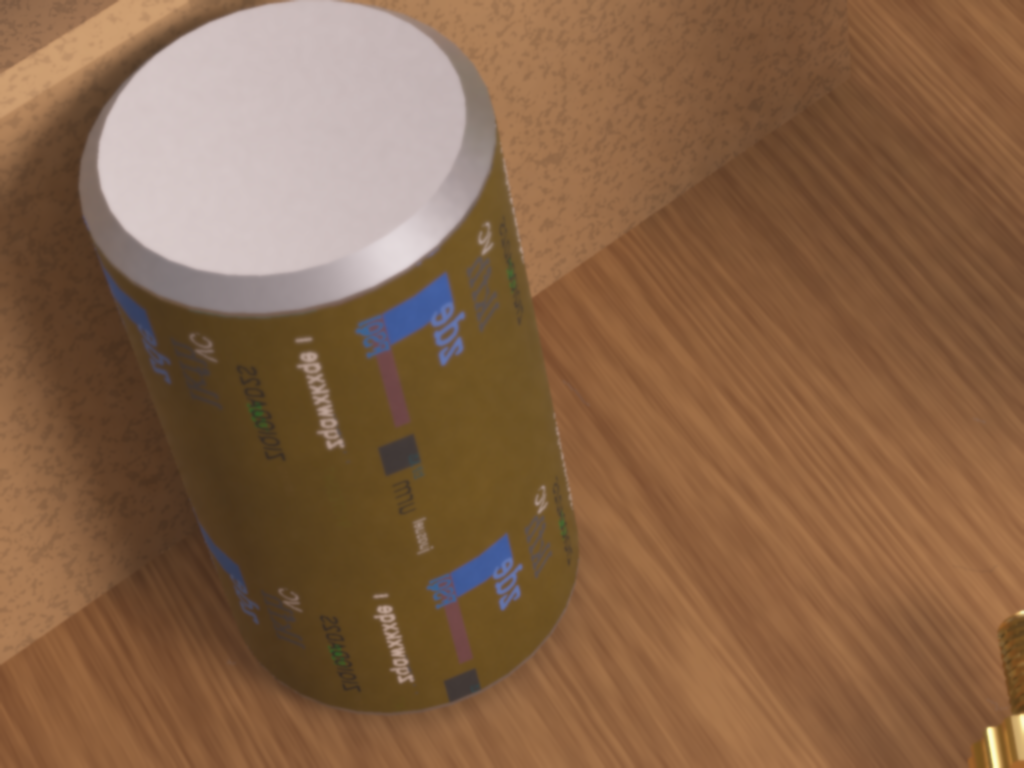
Work out how far the spot at x=277, y=303 is from the camera's viewpoint. [millimetres] A rough figure will do.
Answer:
About 427 millimeters.
Range to the can @ x=341, y=347 in millimetres? A rough figure will do.
Answer:
It's 435 millimeters away.
Find the depth of the spot at x=115, y=257. [millimetres] A rough figure will do.
Answer:
It's about 437 millimeters away.
Estimate the distance between the camera and the spot at x=525, y=336. [millimetres] A rough figure will do.
Answer:
Somewhere near 472 millimeters.
camera to the spot at x=774, y=557 distance pls
[millimetres] A rough figure will do.
Answer:
Its depth is about 531 millimeters.
Depth estimate for the spot at x=41, y=272, please. [millimetres] A rough figure will do.
Answer:
About 484 millimeters from the camera.
What's the camera depth reading for the spot at x=112, y=218 in millimetres? A rough figure will do.
Answer:
Depth: 438 millimeters.
